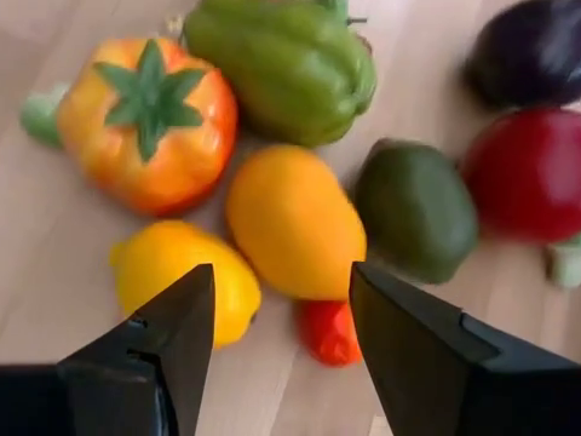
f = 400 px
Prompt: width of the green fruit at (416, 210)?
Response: 6.3 cm

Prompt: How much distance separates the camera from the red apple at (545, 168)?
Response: 18.4 cm

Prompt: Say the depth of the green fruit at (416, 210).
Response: 18.2 cm

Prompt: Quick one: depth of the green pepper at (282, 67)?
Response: 16.7 cm

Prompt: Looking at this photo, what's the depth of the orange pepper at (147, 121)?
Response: 15.8 cm

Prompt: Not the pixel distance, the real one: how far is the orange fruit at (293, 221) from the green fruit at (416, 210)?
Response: 6.2 cm

